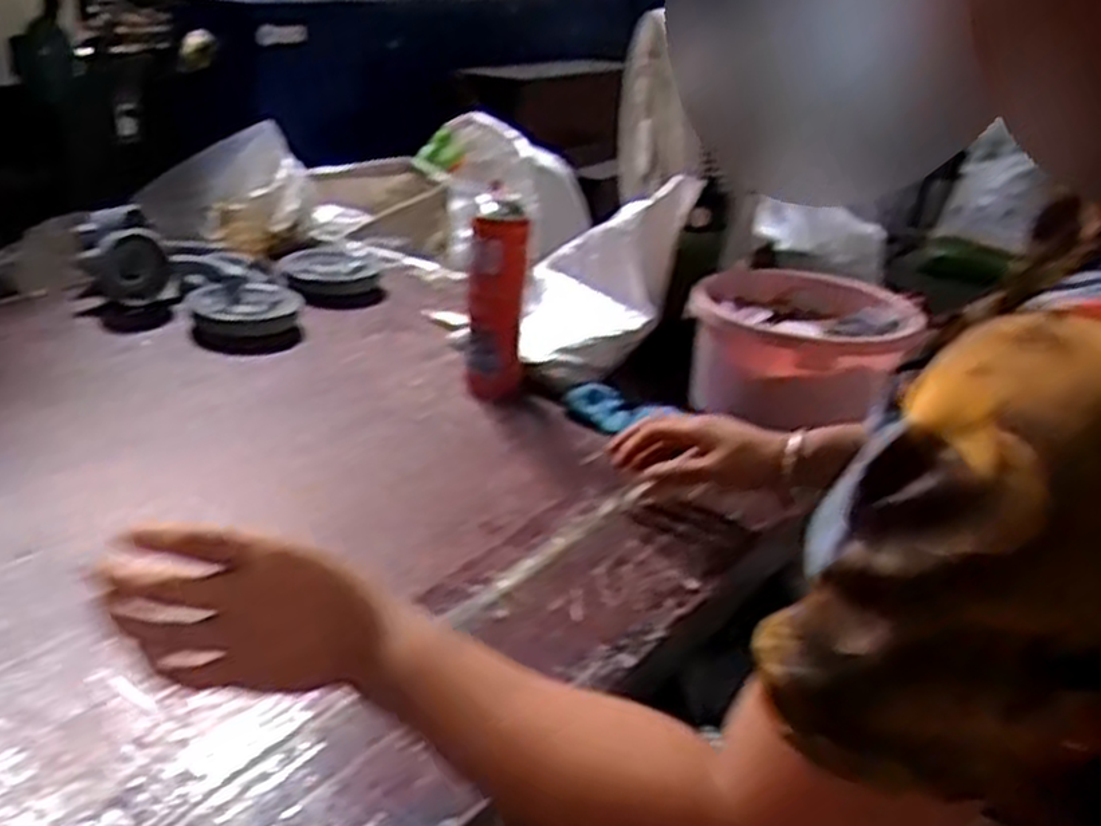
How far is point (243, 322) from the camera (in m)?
1.351
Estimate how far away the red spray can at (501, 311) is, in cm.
118.3
